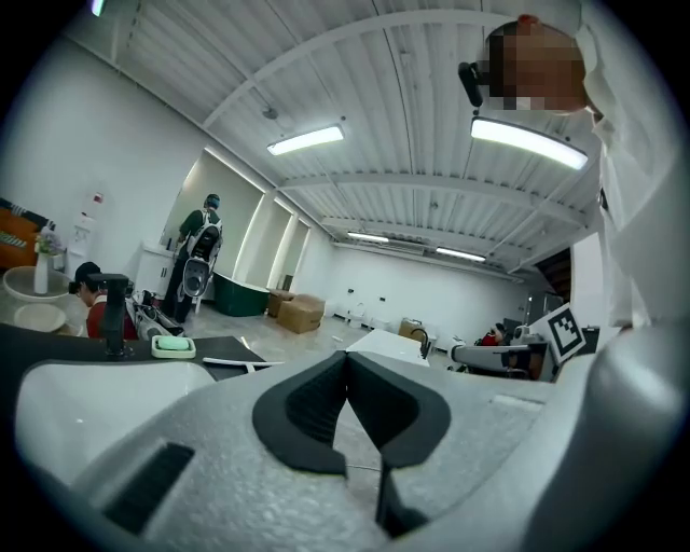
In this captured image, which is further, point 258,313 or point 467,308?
point 467,308

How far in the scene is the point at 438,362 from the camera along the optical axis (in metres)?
3.170

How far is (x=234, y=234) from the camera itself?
2.948 meters

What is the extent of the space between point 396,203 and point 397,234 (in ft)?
5.021

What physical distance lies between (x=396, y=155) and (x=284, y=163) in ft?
6.651

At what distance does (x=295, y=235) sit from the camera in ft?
14.891

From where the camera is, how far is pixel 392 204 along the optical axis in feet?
10.224

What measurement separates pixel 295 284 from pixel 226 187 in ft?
10.614

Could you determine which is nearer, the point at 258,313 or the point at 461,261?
the point at 258,313

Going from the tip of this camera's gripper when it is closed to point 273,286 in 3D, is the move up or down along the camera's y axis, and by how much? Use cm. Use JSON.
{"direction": "down", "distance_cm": 33.8}

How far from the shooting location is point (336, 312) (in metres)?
5.281

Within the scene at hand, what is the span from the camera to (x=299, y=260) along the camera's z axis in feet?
16.186

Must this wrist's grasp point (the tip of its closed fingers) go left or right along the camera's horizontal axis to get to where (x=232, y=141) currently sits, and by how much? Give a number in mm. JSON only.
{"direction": "left", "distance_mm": 1926}

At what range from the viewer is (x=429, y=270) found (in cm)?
450.3

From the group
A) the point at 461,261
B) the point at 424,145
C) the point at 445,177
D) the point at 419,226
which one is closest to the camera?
the point at 424,145

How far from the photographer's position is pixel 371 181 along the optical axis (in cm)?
236.9

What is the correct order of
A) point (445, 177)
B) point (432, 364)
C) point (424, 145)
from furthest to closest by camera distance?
point (432, 364) → point (445, 177) → point (424, 145)

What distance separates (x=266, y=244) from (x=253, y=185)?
1376 mm

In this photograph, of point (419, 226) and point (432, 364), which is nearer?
point (432, 364)

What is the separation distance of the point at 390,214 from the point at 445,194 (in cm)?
137.4

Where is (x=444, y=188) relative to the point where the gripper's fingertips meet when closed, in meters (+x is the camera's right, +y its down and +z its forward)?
(1.382, -1.222, 1.818)

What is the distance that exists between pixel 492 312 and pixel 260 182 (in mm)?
6846

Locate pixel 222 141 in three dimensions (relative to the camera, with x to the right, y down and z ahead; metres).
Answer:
(-2.017, -2.139, 1.861)

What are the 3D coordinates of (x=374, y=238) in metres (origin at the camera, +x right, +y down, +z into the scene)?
(0.801, -0.896, 4.363)

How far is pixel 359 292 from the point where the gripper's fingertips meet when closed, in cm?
504.2

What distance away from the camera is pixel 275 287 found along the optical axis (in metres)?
4.196

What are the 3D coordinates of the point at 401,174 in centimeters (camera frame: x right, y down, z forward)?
(85.5, -148.4, 219.2)
